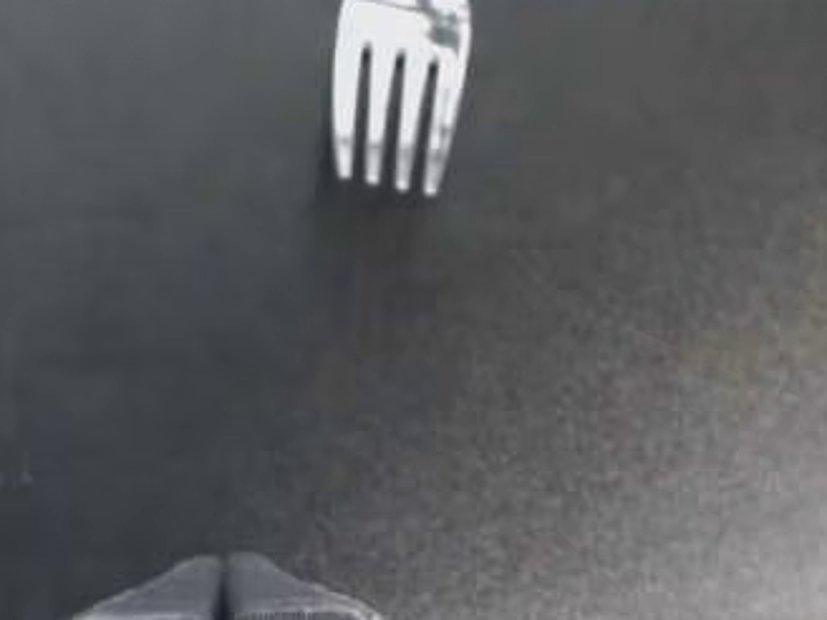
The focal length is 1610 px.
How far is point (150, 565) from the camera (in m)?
0.29
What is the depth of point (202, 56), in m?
0.31
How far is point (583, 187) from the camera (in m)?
0.31
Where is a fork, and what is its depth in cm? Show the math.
Location: (404, 8)
Endpoints: (337, 49), (465, 65)
Span in pixels = √((465 − 337)² + (65 − 49)²) = 129 px
Actual span ≈ 2.5 cm
Depth = focal length × actual span ÷ span in pixels = 1610 × 2.5 ÷ 129 = 31.2 cm
